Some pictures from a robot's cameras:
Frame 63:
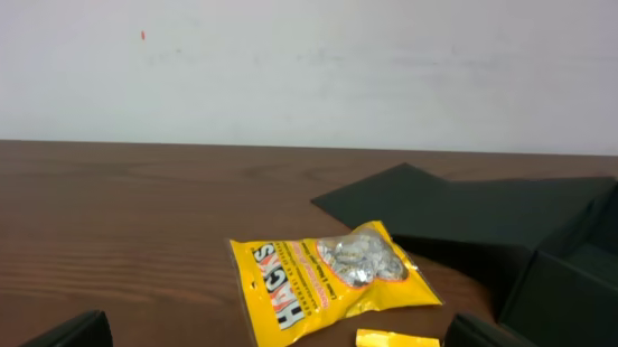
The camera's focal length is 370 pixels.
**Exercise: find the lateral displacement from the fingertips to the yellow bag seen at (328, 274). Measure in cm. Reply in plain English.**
Maybe 4.5 cm to the right.

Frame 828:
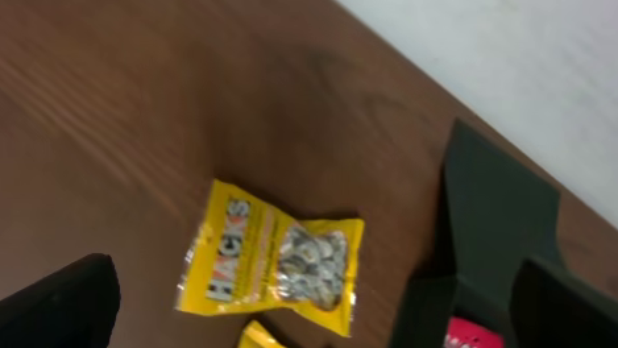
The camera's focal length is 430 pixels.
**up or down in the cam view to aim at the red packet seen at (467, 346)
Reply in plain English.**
Head down to aim at the red packet seen at (467, 346).

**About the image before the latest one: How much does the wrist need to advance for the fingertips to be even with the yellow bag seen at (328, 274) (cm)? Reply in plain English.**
About 17.7 cm, forward only.

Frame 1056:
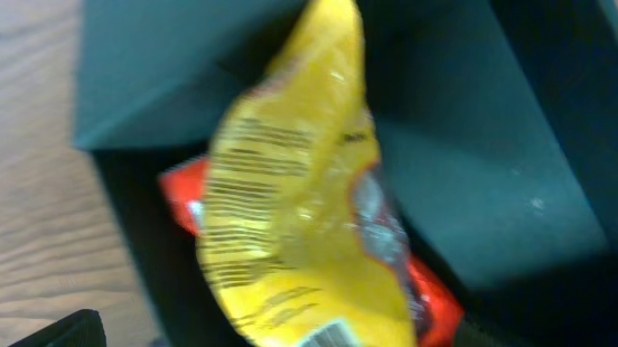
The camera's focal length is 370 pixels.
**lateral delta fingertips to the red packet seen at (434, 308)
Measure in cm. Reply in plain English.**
From here, 7.4 cm to the right.

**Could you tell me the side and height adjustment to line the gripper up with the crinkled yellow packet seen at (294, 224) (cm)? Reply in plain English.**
I'd say 0.7 cm to the right and 1.1 cm up.

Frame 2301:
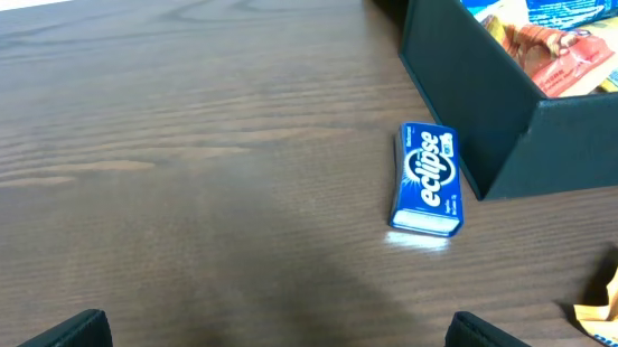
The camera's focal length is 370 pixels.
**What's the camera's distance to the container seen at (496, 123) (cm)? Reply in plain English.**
Looks like 21.2 cm.

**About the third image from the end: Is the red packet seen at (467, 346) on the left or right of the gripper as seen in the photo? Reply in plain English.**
Going by the photo, right.

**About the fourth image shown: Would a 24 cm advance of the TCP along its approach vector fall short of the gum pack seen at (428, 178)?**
No

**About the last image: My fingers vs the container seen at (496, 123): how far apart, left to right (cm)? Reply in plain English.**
Should be 13.1 cm to the right.

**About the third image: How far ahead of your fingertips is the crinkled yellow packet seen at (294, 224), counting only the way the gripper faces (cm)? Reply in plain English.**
3.7 cm.

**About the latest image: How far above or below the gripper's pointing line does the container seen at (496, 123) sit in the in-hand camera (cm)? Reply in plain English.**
Go 2.0 cm up.

